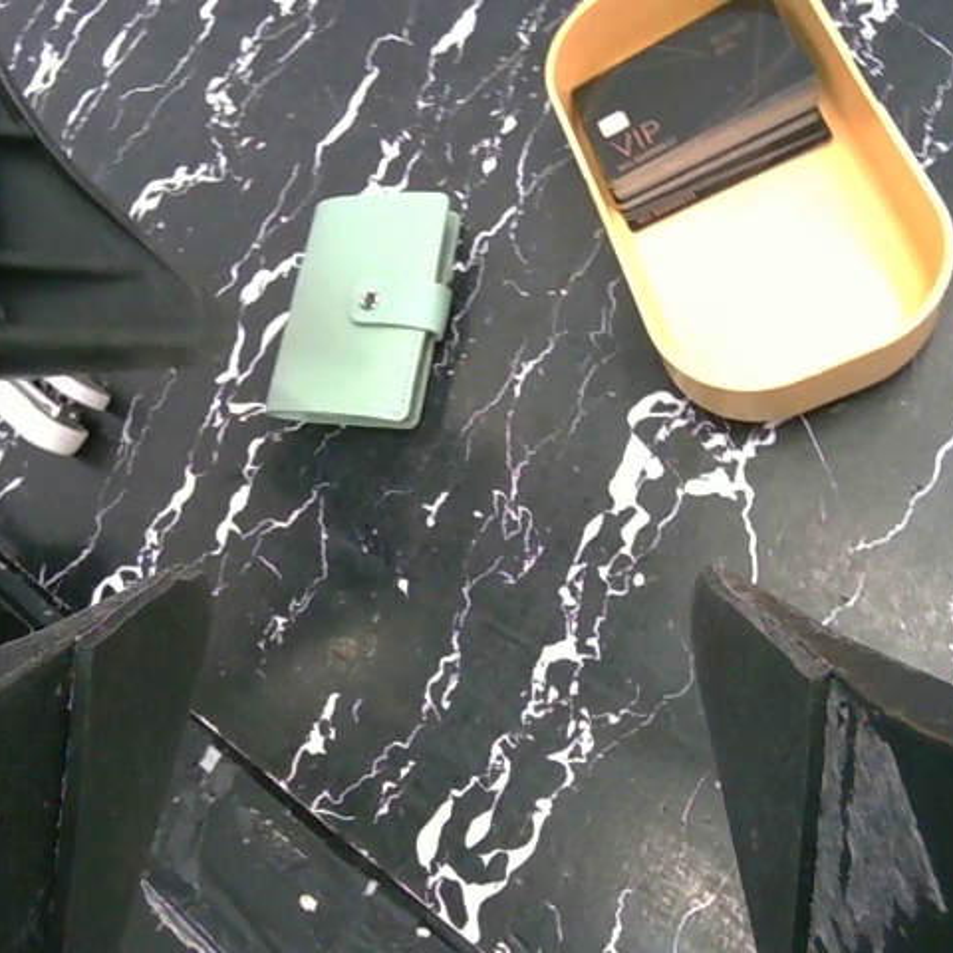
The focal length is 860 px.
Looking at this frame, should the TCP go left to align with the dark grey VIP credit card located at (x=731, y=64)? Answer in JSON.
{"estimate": false}
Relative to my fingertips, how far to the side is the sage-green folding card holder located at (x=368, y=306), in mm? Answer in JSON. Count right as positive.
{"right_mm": -42}
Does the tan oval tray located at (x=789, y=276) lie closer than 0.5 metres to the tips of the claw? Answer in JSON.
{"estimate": true}
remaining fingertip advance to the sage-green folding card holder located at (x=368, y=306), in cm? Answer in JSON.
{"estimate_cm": 22}
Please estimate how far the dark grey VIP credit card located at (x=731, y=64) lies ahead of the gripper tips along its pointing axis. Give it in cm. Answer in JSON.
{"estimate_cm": 26}
